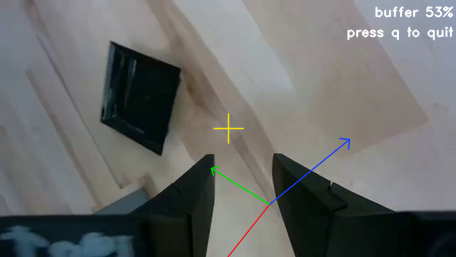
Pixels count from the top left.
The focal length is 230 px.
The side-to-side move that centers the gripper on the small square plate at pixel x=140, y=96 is 3.0 inches left.
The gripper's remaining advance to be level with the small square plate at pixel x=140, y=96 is 3.0 inches.
